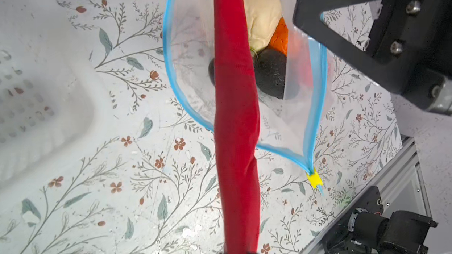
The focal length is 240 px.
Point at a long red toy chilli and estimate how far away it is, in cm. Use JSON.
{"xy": [241, 212], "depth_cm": 9.8}
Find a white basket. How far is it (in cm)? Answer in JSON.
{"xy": [9, 98], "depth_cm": 25.0}
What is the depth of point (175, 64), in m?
0.339
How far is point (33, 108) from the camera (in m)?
0.260
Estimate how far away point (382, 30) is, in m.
0.160
